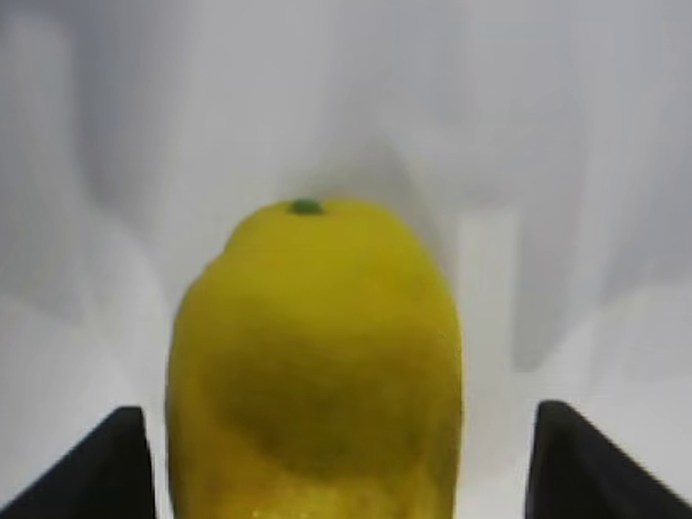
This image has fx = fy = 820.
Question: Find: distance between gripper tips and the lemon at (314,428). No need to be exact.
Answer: approximately 1 centimeter

